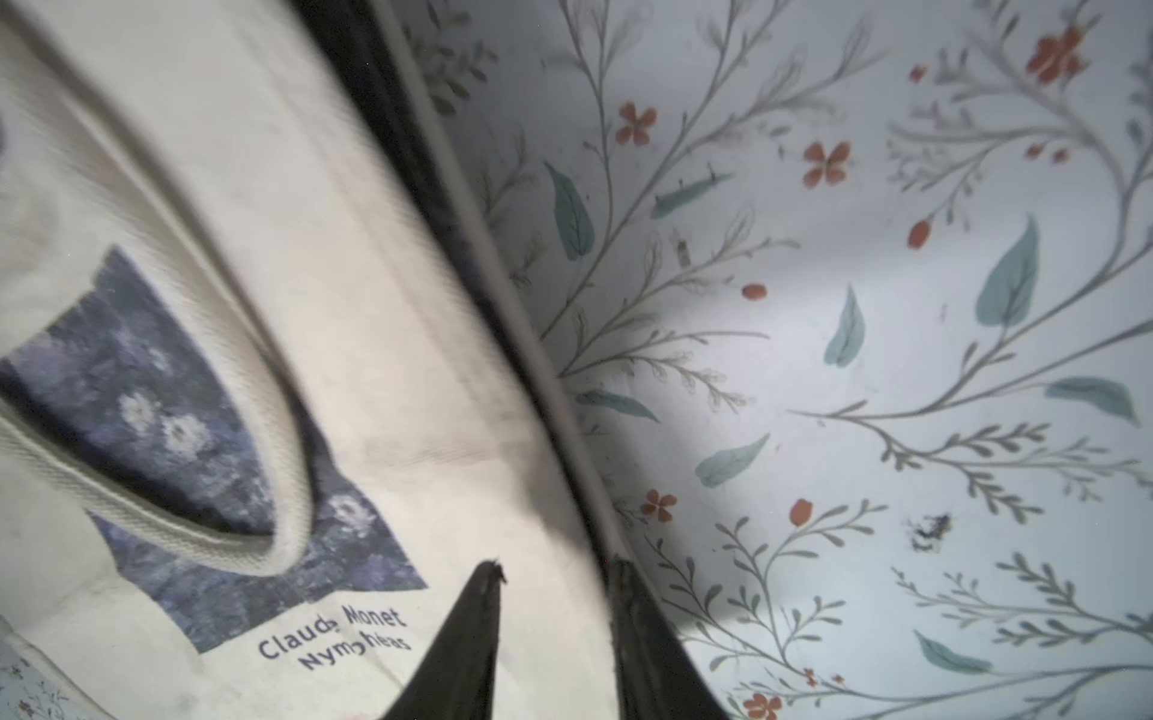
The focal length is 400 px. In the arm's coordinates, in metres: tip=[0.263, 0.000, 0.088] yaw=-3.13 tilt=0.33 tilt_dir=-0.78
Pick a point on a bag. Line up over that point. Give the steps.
Bag: at (274, 441)
Going straight down, the gripper lands at: (605, 438)
Offset right in the image: about -0.096 m
Offset up in the image: about 0.016 m
Image right, in the arm's axes = (cos(yaw), sin(yaw)) = (cos(-3.13), sin(-3.13)) = (-1.000, -0.012)
Image up, in the arm's axes = (-sin(yaw), cos(yaw)) = (0.012, -1.000)
Move = offset right * image right + offset up * image up = -0.096 * (-1.000, -0.012) + 0.016 * (0.012, -1.000) = (0.096, -0.015) m
New position = tip + move = (0.263, 0.000) + (0.096, -0.015) = (0.359, -0.015) m
Length of the move = sqrt(0.096^2 + (-0.015)^2) = 0.097 m
Lined up to begin with (within 0.02 m)? 0.097 >= 0.02, so no
